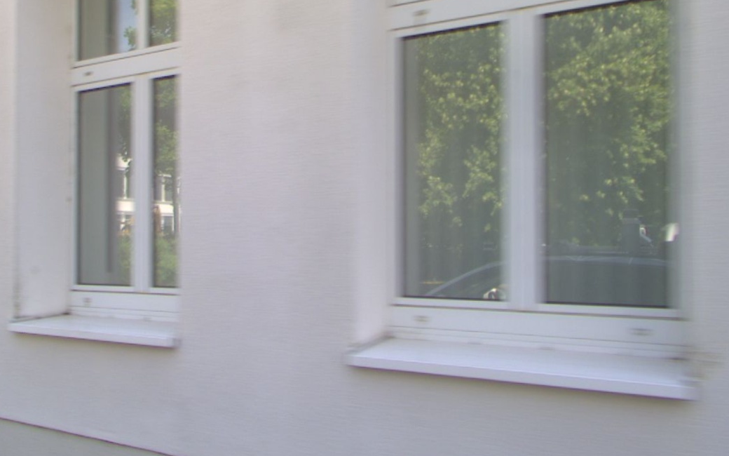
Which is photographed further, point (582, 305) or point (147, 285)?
point (147, 285)

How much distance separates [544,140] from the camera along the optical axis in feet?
9.39

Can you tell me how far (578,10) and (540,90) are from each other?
1.05 ft

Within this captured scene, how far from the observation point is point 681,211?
317 centimetres

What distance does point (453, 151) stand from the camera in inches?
140

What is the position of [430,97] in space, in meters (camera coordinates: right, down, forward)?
(0.32, -0.64, 3.59)

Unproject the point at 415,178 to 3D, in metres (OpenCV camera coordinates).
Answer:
(0.24, -0.23, 3.48)

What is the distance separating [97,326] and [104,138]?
127 cm

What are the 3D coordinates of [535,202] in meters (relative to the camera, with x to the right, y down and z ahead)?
(0.67, -0.10, 2.92)

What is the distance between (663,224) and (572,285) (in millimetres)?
437

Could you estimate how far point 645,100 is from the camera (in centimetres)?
326

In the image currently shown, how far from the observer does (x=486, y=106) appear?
3513mm

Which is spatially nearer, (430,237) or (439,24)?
(439,24)

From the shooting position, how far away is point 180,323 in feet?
11.8

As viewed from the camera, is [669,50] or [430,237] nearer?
[669,50]

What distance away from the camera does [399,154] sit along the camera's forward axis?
3.13m

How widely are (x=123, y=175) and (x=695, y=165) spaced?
10.6 feet

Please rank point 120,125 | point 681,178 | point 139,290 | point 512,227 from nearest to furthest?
point 681,178
point 512,227
point 139,290
point 120,125

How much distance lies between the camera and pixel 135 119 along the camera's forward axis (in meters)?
3.73

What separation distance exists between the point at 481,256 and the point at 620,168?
28.1 inches

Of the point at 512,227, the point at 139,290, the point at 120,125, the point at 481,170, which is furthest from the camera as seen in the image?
the point at 120,125

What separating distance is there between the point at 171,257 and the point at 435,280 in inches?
65.9

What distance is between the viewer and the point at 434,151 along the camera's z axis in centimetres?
358
